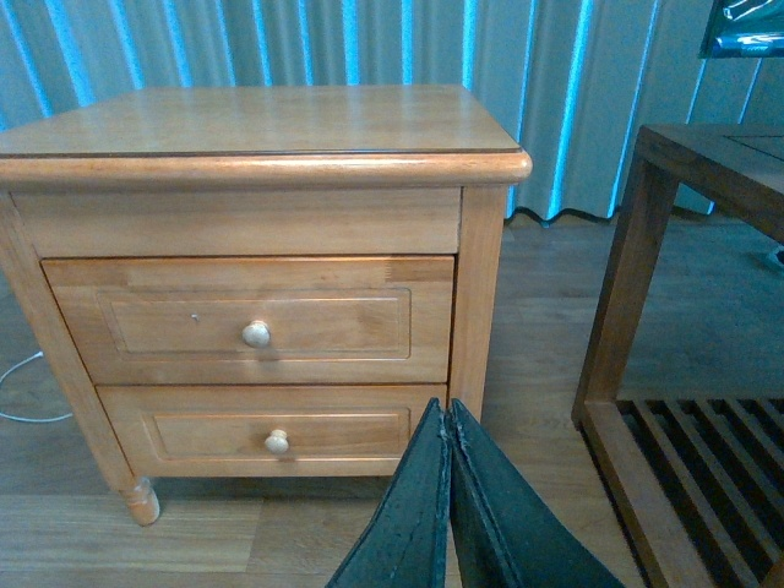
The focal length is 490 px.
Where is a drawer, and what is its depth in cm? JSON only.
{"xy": [349, 319], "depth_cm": 46.3}
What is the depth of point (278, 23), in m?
1.368
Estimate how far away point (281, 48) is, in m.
1.401
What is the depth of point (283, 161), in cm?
37.5
